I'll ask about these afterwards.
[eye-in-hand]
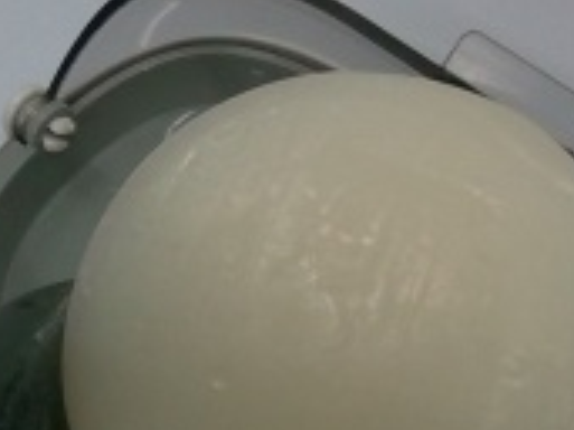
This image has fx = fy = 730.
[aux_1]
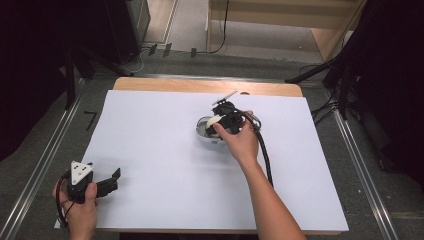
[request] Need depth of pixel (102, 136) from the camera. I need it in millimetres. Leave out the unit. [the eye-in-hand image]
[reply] 124
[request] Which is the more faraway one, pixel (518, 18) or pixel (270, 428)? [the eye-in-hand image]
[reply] pixel (518, 18)
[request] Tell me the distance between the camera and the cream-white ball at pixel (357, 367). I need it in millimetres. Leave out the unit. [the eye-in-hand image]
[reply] 69
